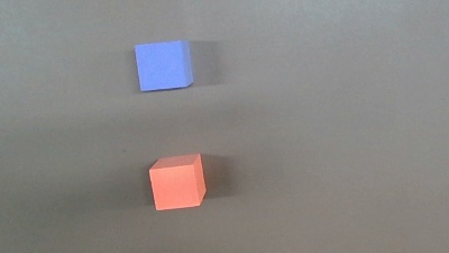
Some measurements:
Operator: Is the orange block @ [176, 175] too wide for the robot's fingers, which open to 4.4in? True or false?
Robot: False.
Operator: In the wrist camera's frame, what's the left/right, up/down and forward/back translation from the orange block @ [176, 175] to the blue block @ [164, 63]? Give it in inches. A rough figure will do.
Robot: Left by 0in, up by 6in and back by 1in.
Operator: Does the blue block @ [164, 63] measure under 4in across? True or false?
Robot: True.
